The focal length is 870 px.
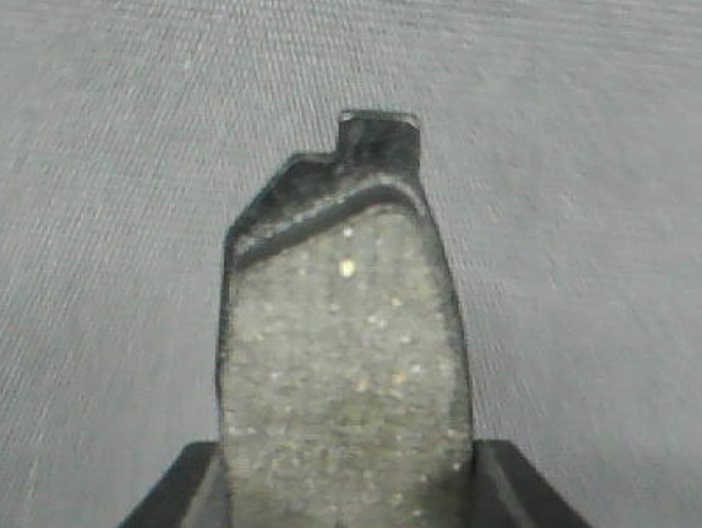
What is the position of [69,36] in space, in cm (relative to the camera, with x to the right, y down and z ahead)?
(-7.7, -6.2, 24.1)

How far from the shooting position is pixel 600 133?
0.816ft

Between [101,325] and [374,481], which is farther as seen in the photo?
[101,325]

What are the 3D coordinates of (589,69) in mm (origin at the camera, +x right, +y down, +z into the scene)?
(67, -54, 247)

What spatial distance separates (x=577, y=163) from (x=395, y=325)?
157 millimetres

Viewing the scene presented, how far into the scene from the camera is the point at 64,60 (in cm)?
24.1

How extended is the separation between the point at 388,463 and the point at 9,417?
0.563 ft

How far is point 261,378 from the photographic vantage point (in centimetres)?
11.5

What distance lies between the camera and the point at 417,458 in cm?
11.5

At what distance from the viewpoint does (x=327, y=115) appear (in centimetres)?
24.5

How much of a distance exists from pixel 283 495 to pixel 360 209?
0.040 meters

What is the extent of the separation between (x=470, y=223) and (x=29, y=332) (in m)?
0.129

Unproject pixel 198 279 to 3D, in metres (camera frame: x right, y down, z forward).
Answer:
(-0.043, 0.005, 0.248)

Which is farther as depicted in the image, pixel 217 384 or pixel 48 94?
pixel 48 94

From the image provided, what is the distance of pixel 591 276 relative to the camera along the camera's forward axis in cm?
25.1

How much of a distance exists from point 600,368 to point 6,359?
0.552ft

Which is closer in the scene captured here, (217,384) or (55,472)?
(217,384)

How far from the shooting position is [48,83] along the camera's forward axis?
242 millimetres

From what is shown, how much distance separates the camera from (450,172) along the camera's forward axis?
0.247 m

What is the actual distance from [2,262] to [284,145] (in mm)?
85

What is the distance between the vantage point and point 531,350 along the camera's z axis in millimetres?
245
